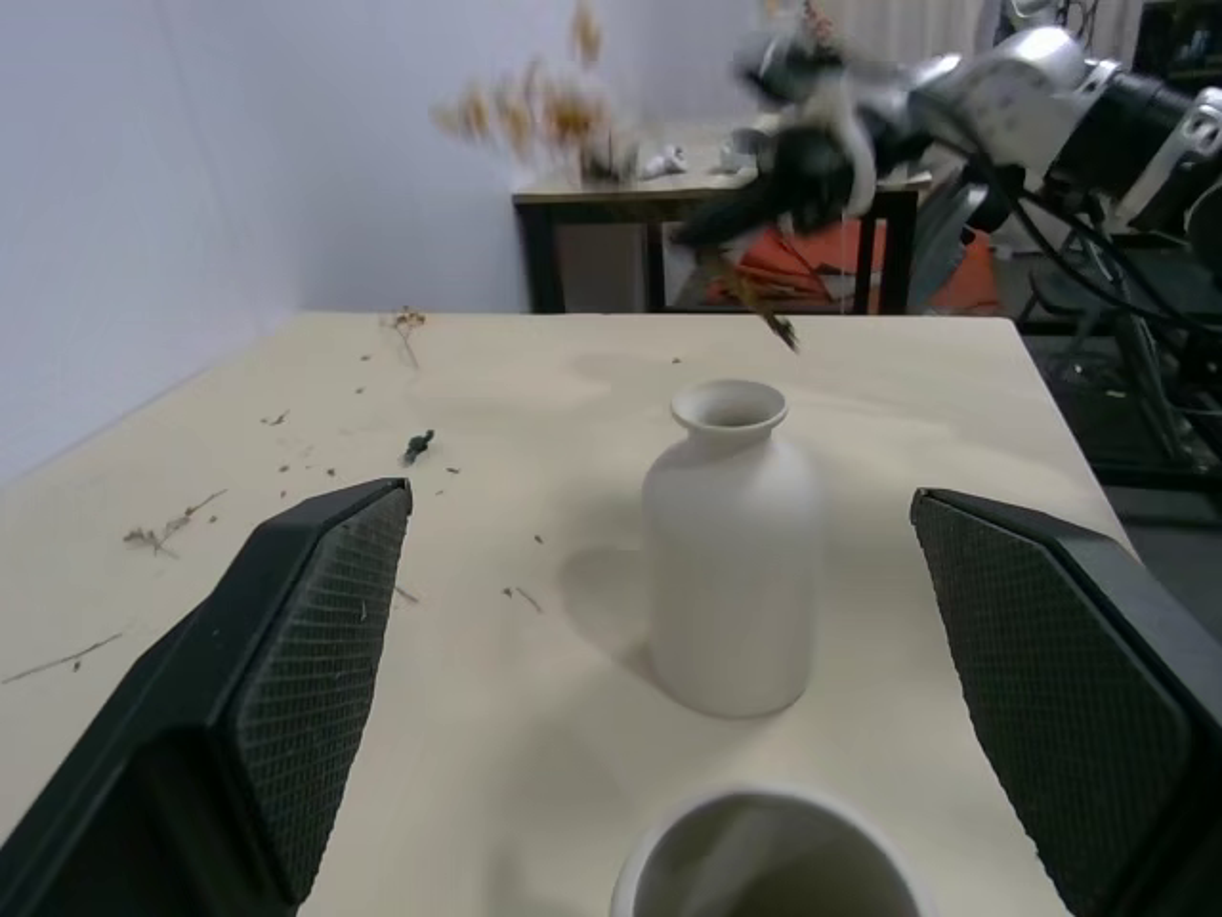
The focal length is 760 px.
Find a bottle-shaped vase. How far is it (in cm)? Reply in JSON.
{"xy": [726, 554], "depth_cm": 28.3}
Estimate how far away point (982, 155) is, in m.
0.38
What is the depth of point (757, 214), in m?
0.37
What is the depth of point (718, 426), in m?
0.27
